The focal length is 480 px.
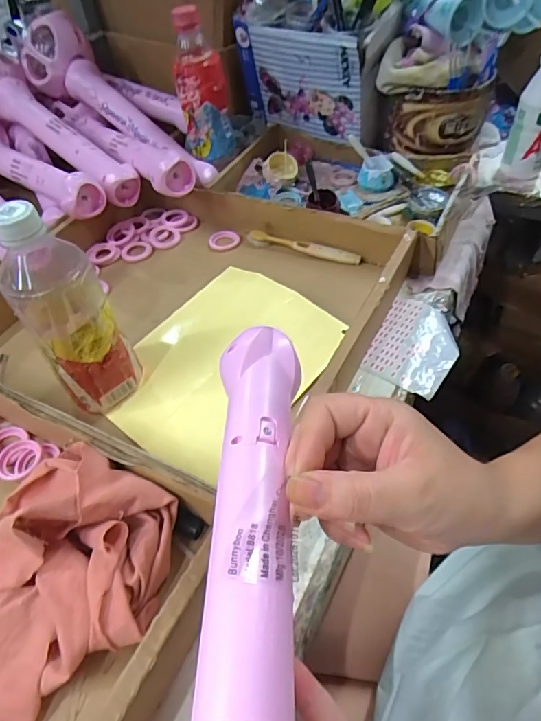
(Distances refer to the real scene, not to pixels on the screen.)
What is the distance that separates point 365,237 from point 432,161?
0.619 feet

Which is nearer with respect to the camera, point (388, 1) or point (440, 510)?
point (440, 510)

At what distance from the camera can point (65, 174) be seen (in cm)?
53.9

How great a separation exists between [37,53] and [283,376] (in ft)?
2.033

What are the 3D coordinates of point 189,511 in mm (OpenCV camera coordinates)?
(-59, 109, 345)

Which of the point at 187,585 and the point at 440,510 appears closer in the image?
the point at 440,510

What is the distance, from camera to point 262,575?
194 millimetres

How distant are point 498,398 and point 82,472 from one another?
0.848 metres

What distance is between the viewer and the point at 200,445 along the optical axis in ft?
1.305

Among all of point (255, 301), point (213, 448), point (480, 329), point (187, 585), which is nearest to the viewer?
point (187, 585)

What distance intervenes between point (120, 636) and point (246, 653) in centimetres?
15.2

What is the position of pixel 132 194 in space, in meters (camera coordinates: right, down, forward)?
(-0.166, -0.199, 0.575)

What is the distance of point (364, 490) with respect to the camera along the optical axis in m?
0.204

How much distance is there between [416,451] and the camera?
0.222m

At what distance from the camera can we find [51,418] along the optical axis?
1.213 ft

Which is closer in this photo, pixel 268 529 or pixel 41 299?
pixel 268 529

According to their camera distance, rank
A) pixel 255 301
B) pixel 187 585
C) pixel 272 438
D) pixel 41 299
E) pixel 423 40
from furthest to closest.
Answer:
pixel 423 40
pixel 255 301
pixel 41 299
pixel 187 585
pixel 272 438

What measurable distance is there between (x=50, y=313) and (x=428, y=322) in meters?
0.344

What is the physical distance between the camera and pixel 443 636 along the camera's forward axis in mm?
347

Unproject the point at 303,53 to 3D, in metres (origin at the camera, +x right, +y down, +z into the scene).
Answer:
(0.040, -0.368, 0.573)

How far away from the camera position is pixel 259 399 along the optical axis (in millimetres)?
260

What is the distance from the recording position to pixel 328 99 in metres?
0.611

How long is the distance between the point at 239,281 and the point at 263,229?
0.349 ft
